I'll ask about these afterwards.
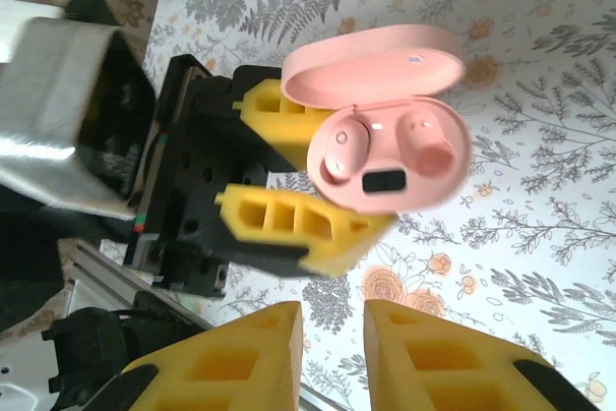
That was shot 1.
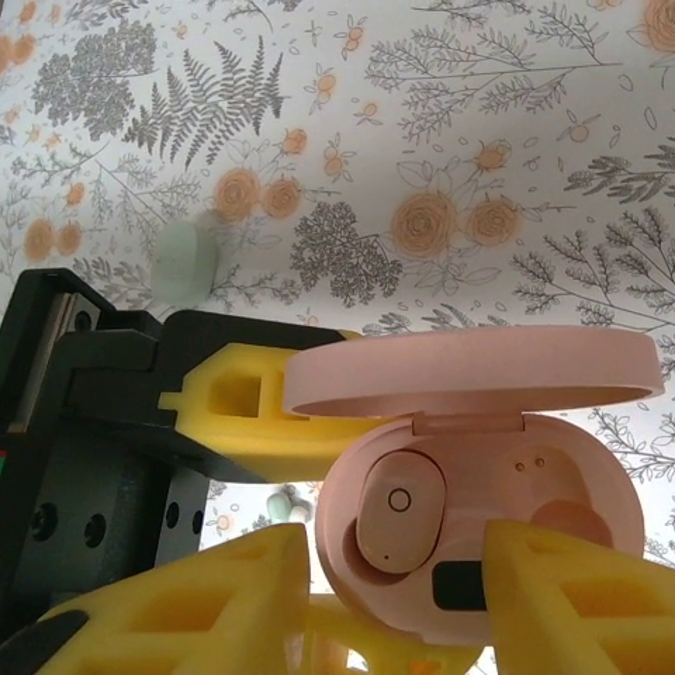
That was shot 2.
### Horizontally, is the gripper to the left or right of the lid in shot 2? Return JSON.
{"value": "left"}

